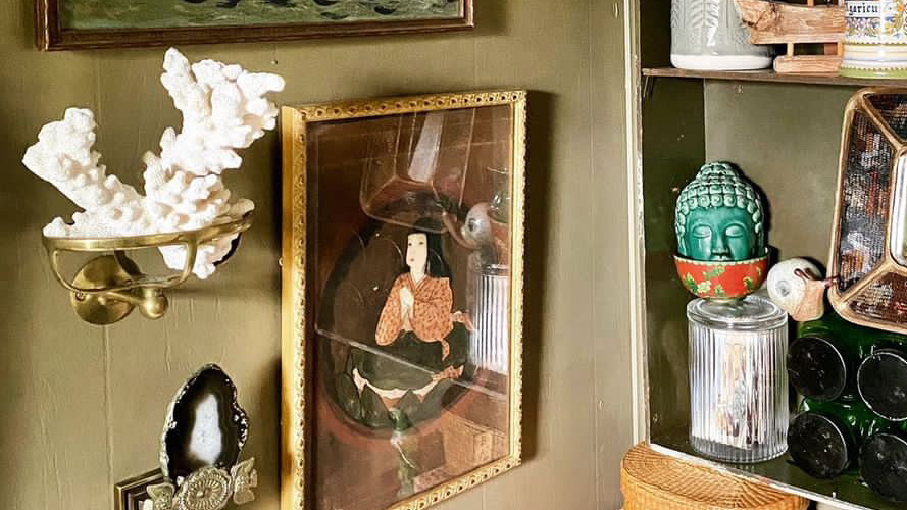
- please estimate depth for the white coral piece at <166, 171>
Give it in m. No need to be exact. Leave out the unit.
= 1.22
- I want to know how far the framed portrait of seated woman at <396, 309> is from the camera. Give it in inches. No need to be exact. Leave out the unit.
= 57
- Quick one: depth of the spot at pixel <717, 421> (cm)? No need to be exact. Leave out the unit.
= 161
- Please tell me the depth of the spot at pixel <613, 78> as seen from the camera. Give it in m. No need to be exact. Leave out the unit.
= 1.73
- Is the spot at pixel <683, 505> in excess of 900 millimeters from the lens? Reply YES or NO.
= YES.
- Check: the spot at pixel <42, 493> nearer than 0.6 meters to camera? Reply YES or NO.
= NO.
